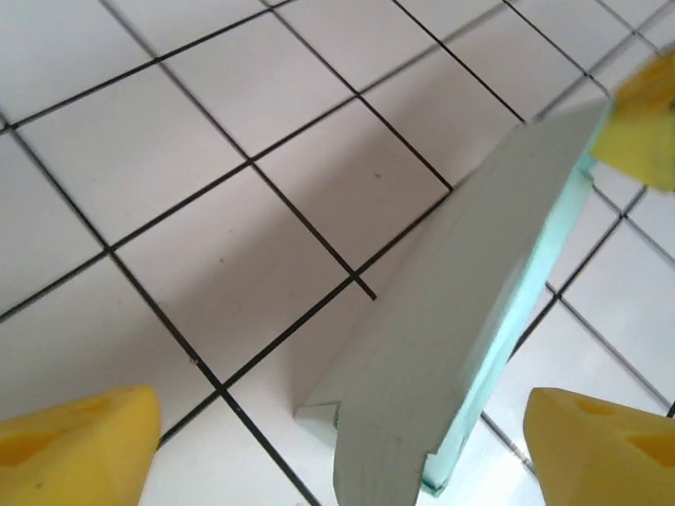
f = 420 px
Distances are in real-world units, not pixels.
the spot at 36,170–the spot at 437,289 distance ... 9.3 inches
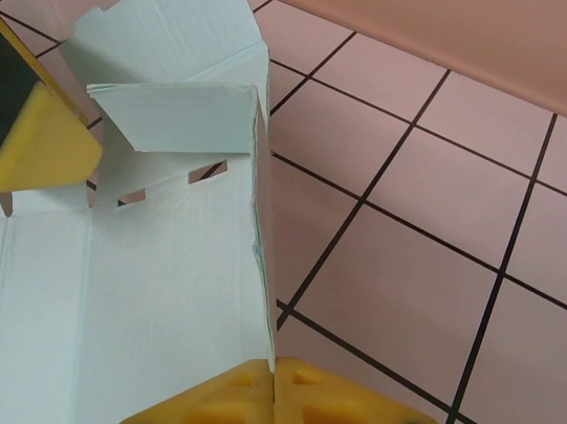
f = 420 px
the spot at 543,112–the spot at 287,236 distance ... 10.8 inches
